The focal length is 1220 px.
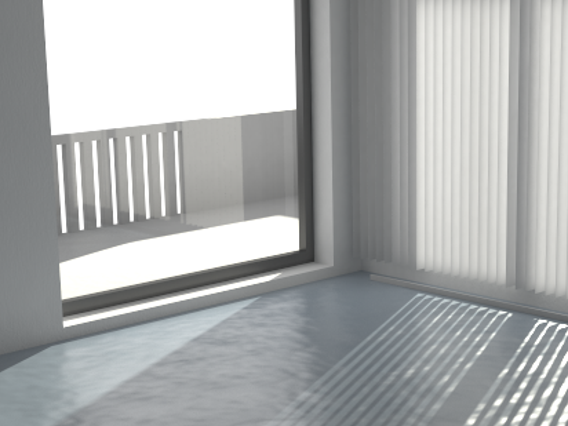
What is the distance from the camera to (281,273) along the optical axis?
11.3 metres

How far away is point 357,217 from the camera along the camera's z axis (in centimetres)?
1164

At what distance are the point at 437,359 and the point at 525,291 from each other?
180cm

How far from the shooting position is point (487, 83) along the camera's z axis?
1034cm

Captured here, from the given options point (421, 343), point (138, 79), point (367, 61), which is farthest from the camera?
point (367, 61)

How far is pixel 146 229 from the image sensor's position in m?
10.5

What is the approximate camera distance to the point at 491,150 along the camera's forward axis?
406 inches

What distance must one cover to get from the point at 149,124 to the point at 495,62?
2.94 m

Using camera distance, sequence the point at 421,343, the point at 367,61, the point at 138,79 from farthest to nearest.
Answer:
1. the point at 367,61
2. the point at 138,79
3. the point at 421,343

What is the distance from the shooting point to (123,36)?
1011 centimetres

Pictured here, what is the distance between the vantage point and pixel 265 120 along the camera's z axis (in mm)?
11256

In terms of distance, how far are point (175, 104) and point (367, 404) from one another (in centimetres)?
369

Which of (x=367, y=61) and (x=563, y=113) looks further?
(x=367, y=61)

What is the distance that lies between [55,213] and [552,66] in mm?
4063

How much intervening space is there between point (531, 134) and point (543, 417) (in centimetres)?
304

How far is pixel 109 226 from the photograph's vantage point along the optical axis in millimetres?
10223

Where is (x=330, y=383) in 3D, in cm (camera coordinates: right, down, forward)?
(32, 118, 841)

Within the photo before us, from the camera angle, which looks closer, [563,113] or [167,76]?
[563,113]

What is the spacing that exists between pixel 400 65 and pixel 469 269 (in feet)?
6.26

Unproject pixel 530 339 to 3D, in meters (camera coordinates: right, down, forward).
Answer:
(1.88, 0.97, 9.37)

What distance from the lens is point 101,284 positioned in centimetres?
1023

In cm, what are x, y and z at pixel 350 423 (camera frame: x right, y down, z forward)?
(42, 132, 761)
